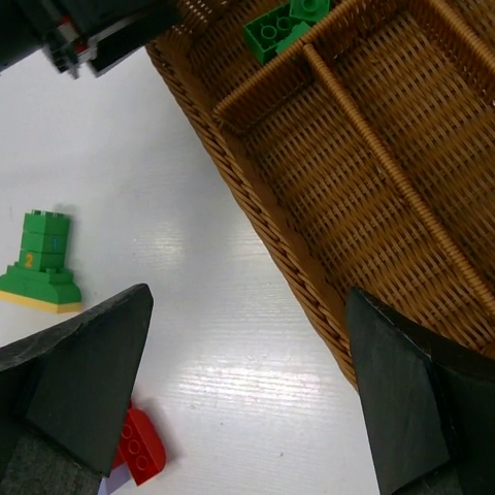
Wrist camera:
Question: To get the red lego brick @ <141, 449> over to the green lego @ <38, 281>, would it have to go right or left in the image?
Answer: Left

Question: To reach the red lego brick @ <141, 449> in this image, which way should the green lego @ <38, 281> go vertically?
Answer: Down

